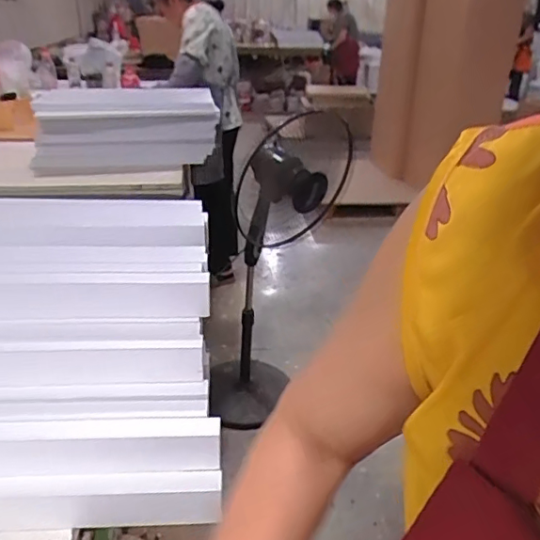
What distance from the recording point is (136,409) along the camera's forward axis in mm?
550

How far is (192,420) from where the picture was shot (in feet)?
1.767

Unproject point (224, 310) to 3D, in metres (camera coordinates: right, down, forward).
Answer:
(-0.201, 0.180, 2.377)

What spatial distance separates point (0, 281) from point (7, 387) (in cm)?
11.9

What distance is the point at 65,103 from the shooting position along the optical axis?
74.24 inches

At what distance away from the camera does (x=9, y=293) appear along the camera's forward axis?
0.604 metres

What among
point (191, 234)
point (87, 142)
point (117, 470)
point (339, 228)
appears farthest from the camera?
point (339, 228)

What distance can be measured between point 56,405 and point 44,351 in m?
0.057

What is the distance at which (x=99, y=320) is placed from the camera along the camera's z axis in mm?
612

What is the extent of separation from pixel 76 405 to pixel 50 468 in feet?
0.208

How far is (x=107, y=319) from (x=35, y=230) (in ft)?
0.676

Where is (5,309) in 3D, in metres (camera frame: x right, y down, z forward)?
(-0.297, 0.045, 0.607)

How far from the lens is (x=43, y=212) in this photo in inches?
31.11

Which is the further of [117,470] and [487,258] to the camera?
[117,470]

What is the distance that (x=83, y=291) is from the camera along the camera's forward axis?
60.2 centimetres

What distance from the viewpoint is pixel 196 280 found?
61.6 centimetres

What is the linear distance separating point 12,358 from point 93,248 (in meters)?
0.180

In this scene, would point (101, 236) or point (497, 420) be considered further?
point (101, 236)

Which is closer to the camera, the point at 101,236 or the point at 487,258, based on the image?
the point at 487,258

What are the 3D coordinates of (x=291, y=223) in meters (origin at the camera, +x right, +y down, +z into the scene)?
(0.065, -0.143, 1.660)

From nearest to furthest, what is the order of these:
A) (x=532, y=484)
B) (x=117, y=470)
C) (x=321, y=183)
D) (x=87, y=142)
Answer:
(x=532, y=484), (x=117, y=470), (x=321, y=183), (x=87, y=142)

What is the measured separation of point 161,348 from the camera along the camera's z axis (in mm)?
577

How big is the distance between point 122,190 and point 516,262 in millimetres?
1564
